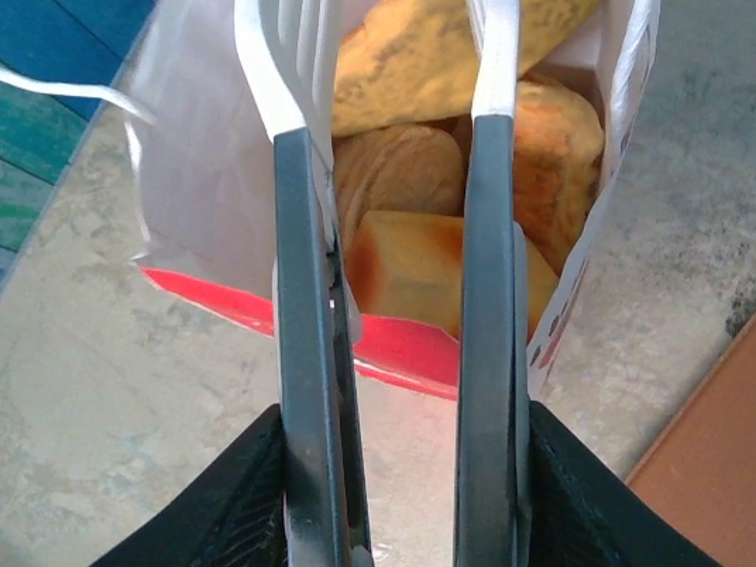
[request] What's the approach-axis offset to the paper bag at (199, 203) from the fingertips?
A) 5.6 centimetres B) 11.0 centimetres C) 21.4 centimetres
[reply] B) 11.0 centimetres
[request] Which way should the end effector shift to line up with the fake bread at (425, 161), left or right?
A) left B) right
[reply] B) right
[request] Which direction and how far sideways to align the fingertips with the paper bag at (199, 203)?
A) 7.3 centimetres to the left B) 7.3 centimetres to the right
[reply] A) 7.3 centimetres to the left
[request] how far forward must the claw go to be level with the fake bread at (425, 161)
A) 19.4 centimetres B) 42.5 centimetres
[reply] A) 19.4 centimetres
